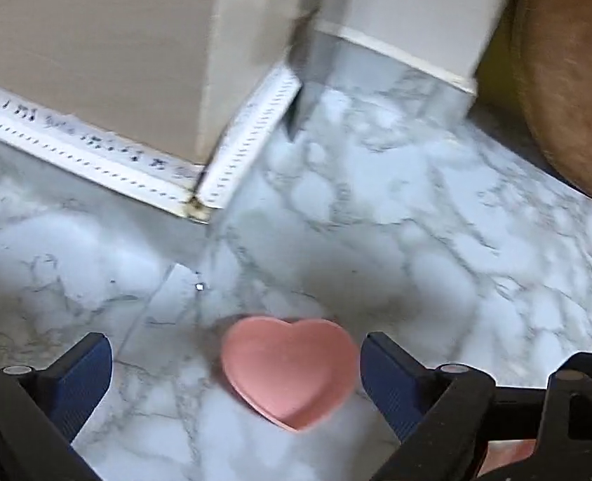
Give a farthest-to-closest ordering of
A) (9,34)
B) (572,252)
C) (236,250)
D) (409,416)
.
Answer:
(572,252), (236,250), (9,34), (409,416)

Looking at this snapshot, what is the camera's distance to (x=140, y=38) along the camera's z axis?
230 mm

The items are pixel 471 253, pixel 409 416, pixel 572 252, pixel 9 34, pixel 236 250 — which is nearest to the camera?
pixel 409 416

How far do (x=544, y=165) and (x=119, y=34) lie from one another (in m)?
0.442

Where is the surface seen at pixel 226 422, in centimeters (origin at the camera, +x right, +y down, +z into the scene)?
(-3.7, 10.1, 27.8)

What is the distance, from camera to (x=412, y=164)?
1.470 ft

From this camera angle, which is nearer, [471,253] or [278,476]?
[278,476]

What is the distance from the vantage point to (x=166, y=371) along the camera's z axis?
28.7 cm

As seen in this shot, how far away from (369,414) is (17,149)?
273mm

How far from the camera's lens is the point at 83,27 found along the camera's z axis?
0.767 ft

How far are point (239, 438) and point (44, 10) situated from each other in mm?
253

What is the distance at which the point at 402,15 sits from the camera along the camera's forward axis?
16.69 inches

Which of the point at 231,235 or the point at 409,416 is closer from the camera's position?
the point at 409,416

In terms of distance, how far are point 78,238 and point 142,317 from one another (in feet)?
0.236

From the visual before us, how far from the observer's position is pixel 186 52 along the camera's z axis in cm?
22.9

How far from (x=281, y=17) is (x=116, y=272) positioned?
0.196m

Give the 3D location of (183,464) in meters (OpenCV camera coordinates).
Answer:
(-0.057, 0.119, 0.257)

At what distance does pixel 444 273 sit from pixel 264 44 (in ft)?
0.680

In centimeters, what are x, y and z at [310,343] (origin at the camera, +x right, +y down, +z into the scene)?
(0.9, 5.9, 29.7)

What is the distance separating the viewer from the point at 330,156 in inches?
16.87

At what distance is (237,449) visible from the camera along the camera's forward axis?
27.0 cm

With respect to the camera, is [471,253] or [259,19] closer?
[259,19]

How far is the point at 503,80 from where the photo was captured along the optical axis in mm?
461
